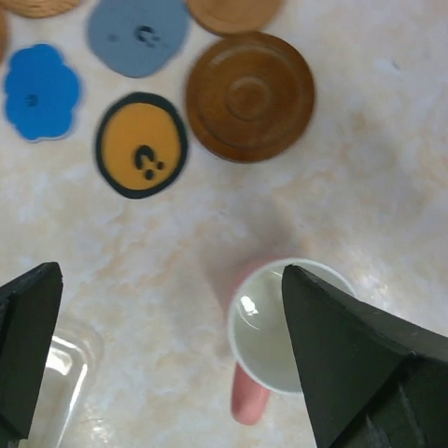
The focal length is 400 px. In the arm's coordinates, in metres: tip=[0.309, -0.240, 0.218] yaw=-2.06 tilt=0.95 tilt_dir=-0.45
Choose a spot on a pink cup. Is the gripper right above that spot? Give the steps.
Pink cup: at (259, 336)
Where the gripper would land: (179, 265)
Offset right in the picture ≈ 0.052 m
Offset up in the picture ≈ -0.043 m
Picture right, in the arm's axes = (cos(yaw), sin(yaw)) = (cos(-2.06), sin(-2.06)) = (-0.470, -0.883)
Picture up, in the arm's axes = (-sin(yaw), cos(yaw)) = (0.883, -0.470)
Move = offset right × picture right + offset up × picture up = 0.052 × (-0.470, -0.883) + (-0.043) × (0.883, -0.470) = (-0.062, -0.026) m
Goal = tip + move = (0.309, -0.240) + (-0.062, -0.026) = (0.247, -0.266) m
Length of the move = √((-0.062)² + (-0.026)²) = 0.067 m
Lined up (within 0.02 m)? 0.067 ≥ 0.02, so no
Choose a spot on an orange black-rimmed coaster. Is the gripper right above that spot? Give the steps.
Orange black-rimmed coaster: at (140, 135)
Where the gripper would land: (179, 265)
Offset right in the picture ≈ -0.034 m
Offset up in the picture ≈ 0.112 m
Picture right, in the arm's axes = (cos(yaw), sin(yaw)) = (cos(-2.06), sin(-2.06)) = (-0.470, -0.883)
Picture up, in the arm's axes = (-sin(yaw), cos(yaw)) = (0.883, -0.470)
Move = offset right × picture right + offset up × picture up = -0.034 × (-0.470, -0.883) + 0.112 × (0.883, -0.470) = (0.115, -0.023) m
Goal = tip + move = (0.309, -0.240) + (0.115, -0.023) = (0.424, -0.263) m
Length of the move = √(0.115² + (-0.023)²) = 0.117 m
Lined up (within 0.02 m)? 0.117 ≥ 0.02, so no
